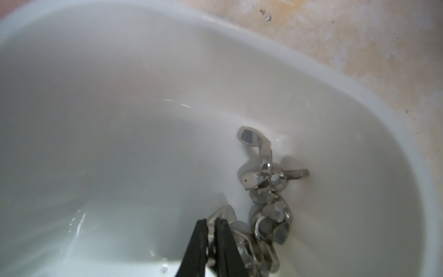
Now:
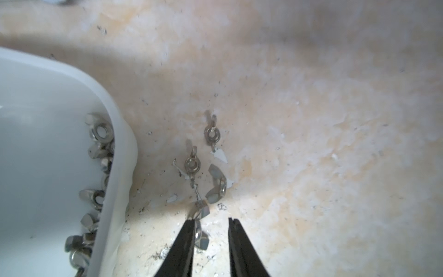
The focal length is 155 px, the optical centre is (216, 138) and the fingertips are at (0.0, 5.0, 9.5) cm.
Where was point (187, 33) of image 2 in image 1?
[373, 34]
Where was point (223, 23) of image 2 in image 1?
[424, 25]
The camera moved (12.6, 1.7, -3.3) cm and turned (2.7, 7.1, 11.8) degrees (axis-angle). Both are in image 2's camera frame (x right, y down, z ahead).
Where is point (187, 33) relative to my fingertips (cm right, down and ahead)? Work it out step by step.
Match in image 1: (373, 34)
Lens distortion: small
Without the rotation = (373, 34) rotated by (-2.7, -7.1, -11.8) degrees = (315, 29)
Disparity in x = 315 - 187 = 128 px
Pixels from centre = 315 - 216 = 99 px
Depth = (focal length * move right - pixels from centre * move ahead) / disparity = (155 * 12.6 - 99 * (-3.3)) / 128 = (1953 - (-326.7)) / 128 = 2279.7 / 128 = 17.8 cm
Right of the camera ~ -3.2 cm
Down from the camera ~ -11.3 cm
From the fingertips = (right, down, depth) - fingertips = (-3.2, -11.3, 17.8) - (0.0, 5.0, 9.5) = (-3.2, -16.3, 8.3) cm
Between the fingers? no
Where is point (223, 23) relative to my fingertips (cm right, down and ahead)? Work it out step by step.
Match in image 1: (424, 25)
Lens distortion: small
Without the rotation = (424, 25) rotated by (-2.7, -7.1, -11.8) degrees = (351, 17)
Disparity in x = 351 - 223 = 128 px
Pixels from centre = 351 - 216 = 135 px
Depth = (focal length * move right - pixels from centre * move ahead) / disparity = (155 * 12.6 - 135 * (-3.3)) / 128 = (1953 - (-445.5)) / 128 = 2398.5 / 128 = 18.7 cm
Right of the camera ~ 1.0 cm
Down from the camera ~ -13.0 cm
From the fingertips = (right, down, depth) - fingertips = (1.0, -13.0, 18.7) - (0.0, 5.0, 9.5) = (1.0, -18.0, 9.2) cm
Between the fingers? no
